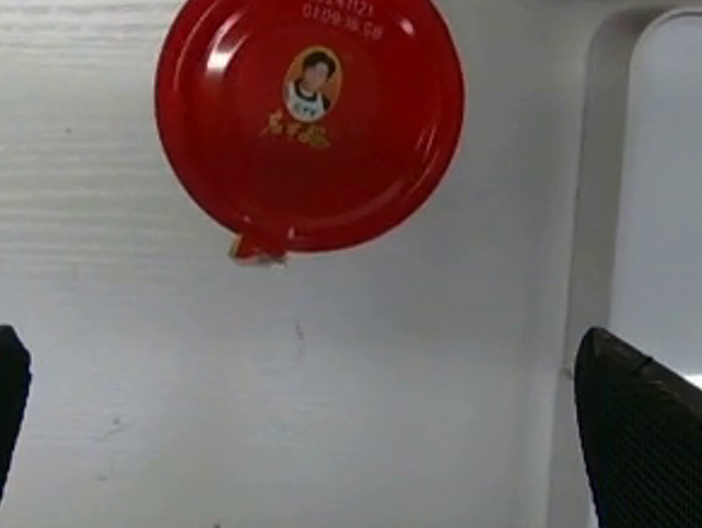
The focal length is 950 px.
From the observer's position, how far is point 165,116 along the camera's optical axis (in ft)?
0.641

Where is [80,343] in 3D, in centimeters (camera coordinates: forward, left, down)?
(34.8, 9.9, 2.9)

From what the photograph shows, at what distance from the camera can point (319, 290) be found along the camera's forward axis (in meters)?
0.349

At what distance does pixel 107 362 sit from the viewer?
1.150ft

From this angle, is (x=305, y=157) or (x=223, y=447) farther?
(x=223, y=447)

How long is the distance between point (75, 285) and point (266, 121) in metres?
0.170

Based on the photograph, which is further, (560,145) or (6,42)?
(560,145)

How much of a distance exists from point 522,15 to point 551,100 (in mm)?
32

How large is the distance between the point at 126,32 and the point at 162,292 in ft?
0.306

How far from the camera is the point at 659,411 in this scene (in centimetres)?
10.8

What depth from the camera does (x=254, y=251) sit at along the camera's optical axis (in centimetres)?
20.4

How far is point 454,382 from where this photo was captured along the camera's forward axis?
0.363 metres

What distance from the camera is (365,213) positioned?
20.5cm

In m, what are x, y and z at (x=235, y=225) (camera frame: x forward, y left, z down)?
(0.202, 0.025, -0.008)

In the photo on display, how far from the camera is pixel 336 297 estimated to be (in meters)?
0.351

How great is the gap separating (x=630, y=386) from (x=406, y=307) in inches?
9.26

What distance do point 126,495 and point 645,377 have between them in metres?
0.287

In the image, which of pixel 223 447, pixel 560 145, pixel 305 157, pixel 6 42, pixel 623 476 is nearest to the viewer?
pixel 623 476

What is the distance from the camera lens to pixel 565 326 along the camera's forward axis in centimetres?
36.0

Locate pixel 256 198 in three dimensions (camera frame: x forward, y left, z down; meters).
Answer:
(0.201, 0.020, -0.014)

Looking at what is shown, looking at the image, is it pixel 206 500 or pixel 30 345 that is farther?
pixel 206 500

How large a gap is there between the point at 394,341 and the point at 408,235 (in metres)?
0.041

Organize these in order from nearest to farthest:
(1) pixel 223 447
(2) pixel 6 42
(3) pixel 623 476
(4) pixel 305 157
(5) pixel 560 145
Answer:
(3) pixel 623 476
(4) pixel 305 157
(2) pixel 6 42
(5) pixel 560 145
(1) pixel 223 447
